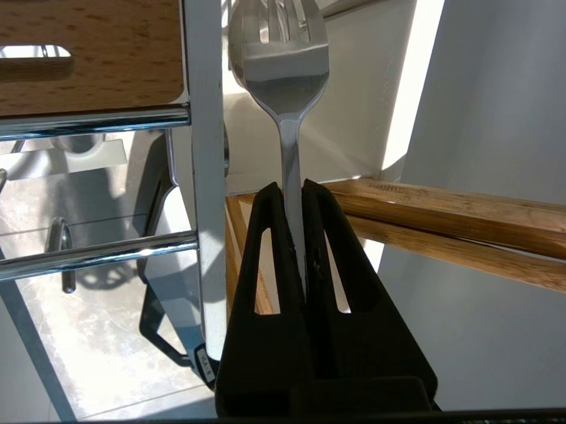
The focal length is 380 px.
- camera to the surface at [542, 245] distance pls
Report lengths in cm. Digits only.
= 10.9
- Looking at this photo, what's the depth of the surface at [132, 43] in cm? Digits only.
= 10.6
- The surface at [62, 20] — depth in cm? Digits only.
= 9.7
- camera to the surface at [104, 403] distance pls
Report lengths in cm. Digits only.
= 103.7
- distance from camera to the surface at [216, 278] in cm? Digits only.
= 15.3
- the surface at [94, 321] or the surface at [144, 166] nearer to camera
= surface at [144, 166]
